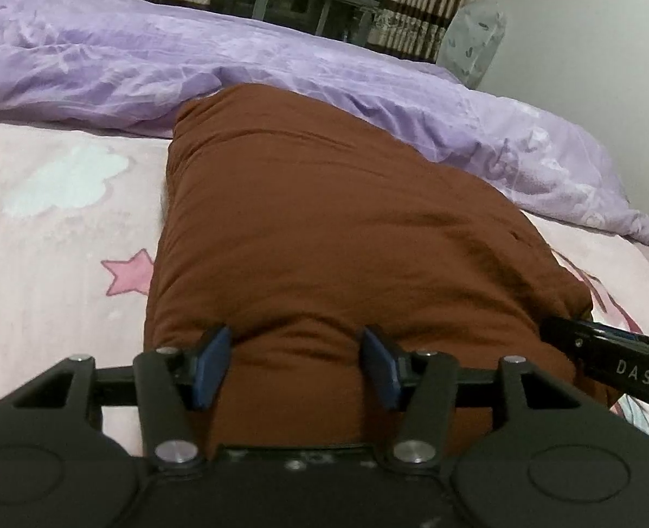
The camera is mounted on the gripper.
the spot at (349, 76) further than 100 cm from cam no
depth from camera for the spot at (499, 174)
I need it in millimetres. approximately 591 mm
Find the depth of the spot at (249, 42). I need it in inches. approximately 23.1 in
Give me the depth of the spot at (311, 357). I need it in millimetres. approximately 137 mm
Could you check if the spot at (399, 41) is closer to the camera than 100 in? yes
